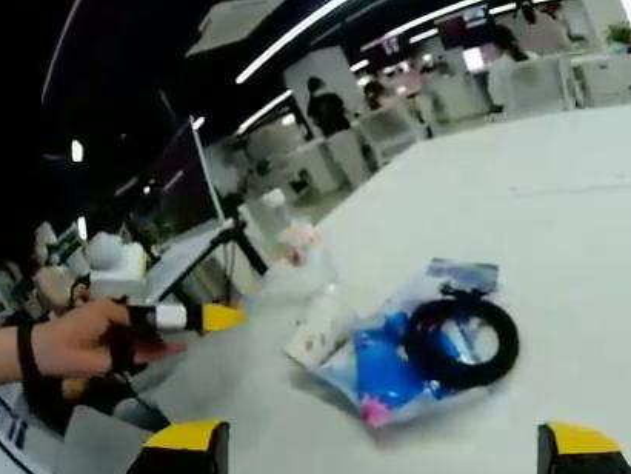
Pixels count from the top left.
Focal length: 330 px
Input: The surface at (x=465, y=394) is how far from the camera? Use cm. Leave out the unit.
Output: 21.0
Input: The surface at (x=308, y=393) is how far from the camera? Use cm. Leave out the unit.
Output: 33.9
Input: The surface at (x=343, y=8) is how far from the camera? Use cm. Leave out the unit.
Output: 399.8
